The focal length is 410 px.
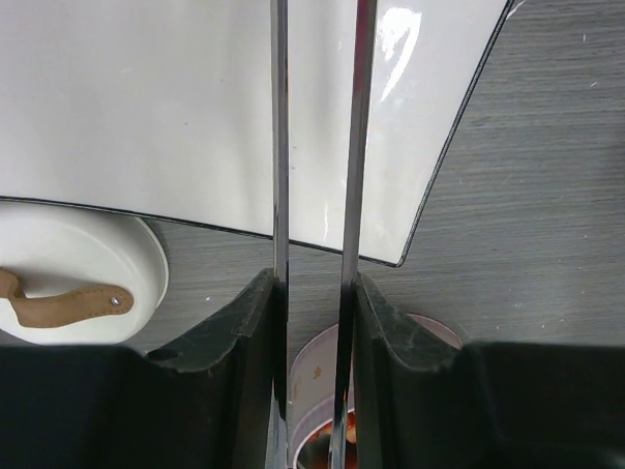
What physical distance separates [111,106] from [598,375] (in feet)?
0.634

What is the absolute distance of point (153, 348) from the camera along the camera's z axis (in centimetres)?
28.4

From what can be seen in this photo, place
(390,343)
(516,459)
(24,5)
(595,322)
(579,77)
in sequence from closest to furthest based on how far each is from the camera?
(516,459) → (390,343) → (24,5) → (579,77) → (595,322)

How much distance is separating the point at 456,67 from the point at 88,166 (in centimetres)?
17.2

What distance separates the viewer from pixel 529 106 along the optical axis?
0.202 m

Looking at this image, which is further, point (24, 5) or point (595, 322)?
point (595, 322)

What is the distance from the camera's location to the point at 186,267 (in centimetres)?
24.7

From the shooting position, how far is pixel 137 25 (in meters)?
0.163

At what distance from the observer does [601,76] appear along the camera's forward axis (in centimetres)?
19.6

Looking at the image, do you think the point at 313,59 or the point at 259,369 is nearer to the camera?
the point at 259,369

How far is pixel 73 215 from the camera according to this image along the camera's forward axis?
7.89 inches

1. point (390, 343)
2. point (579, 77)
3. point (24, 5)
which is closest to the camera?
point (390, 343)

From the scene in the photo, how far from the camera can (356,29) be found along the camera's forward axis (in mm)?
162

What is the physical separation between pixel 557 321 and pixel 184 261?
10.33 inches

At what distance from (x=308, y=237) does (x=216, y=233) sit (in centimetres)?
5.7

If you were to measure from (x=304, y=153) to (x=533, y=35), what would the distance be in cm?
11.9

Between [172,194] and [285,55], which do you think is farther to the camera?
[172,194]

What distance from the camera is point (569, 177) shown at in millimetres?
226

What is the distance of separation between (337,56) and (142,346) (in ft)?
0.750

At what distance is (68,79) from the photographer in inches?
6.66

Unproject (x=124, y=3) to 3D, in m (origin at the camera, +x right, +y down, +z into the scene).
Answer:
(-0.074, -0.091, 0.158)

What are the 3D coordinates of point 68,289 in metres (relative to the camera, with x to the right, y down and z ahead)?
(-0.130, 0.029, 0.216)

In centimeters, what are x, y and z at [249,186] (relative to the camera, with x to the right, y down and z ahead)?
(-3.1, -2.4, 20.1)
